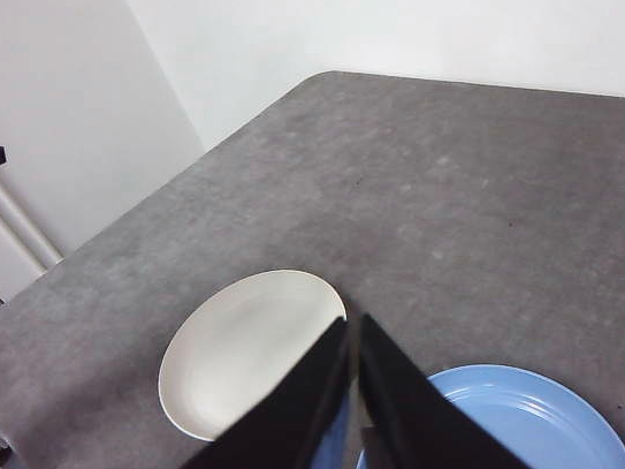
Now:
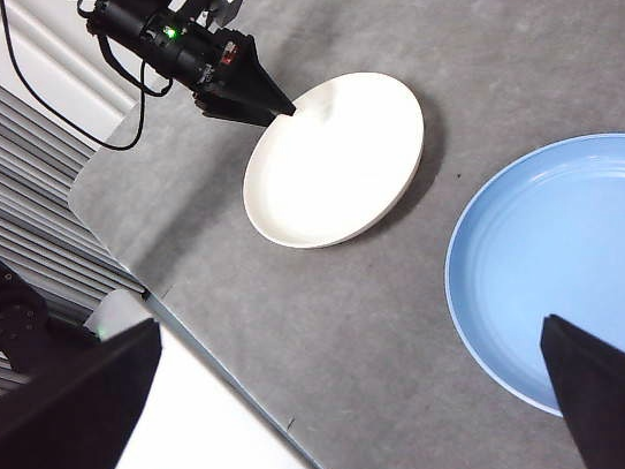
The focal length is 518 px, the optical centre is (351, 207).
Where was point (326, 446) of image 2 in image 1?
out of view
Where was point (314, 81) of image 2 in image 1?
[250, 269]
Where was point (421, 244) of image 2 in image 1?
hidden
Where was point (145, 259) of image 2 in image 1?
[32, 432]
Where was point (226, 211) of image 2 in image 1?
[134, 388]
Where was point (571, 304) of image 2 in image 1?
out of view
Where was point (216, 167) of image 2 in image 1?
[134, 339]
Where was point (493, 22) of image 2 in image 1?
[413, 246]
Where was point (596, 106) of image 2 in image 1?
[495, 336]
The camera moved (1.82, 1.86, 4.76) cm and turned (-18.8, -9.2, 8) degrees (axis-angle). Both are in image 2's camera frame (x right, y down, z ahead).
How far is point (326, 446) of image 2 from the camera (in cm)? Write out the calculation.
Match in image 1: out of view, so can't triangulate
Depth by eye ≈ 38.8 cm
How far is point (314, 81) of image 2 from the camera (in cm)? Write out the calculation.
Match in image 1: (250, 269)
Lens distortion: small
With the camera's turn undone = (250, 269) rotated by (18.8, 9.2, -8) degrees = (332, 105)
Disparity in y = 105 − 81 = 24 px
Pixels from centre = 105 − 207 = -102 px
Depth = (focal length × move down − pixels from centre × move ahead) / disparity = (518 × 1.86 − (-102) × 4.76) / 24 = (963.48 − (-485.52)) / 24 = 1449 / 24 = 60.4 cm
